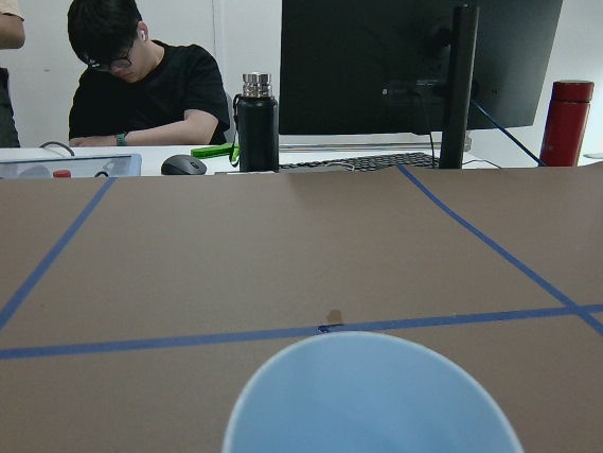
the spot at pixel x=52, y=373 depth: 28.0 cm.
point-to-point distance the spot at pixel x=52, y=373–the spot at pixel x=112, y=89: 137.0 cm.
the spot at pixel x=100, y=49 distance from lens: 136.4 cm.
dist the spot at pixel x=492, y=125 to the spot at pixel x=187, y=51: 102.3 cm.
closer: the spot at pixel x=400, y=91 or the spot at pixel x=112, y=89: The spot at pixel x=400, y=91.
